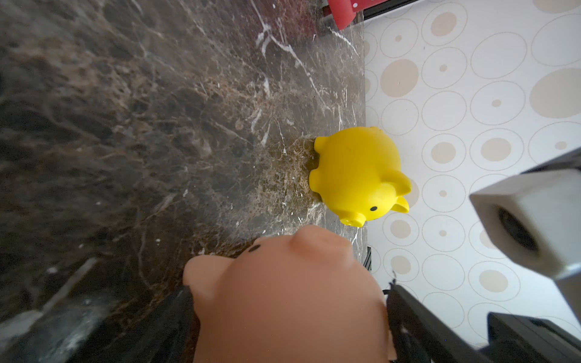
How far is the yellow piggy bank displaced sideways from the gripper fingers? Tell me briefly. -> Something like 7.6 centimetres right.
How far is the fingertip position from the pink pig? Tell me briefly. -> About 1.9 centimetres from the pink pig.
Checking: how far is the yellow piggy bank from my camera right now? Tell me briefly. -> 22.1 centimetres from the camera.
